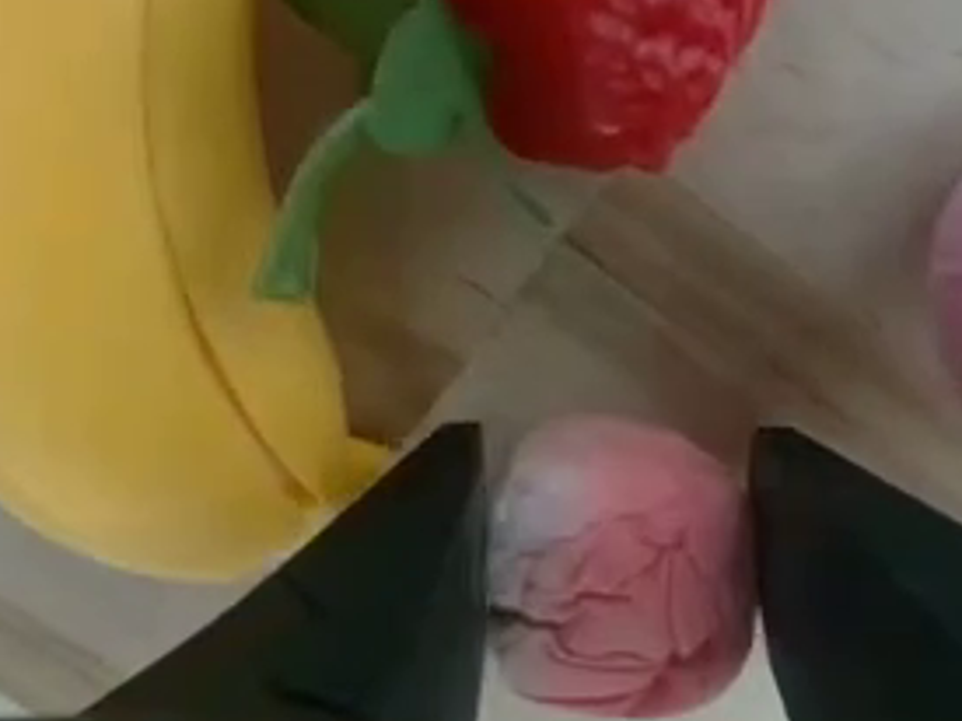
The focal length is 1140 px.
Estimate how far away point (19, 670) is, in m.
0.126
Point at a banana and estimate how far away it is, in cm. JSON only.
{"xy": [40, 71], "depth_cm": 7.9}
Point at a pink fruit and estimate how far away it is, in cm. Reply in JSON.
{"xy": [617, 572], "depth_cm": 9.6}
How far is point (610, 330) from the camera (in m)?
0.115
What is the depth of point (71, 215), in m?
0.083
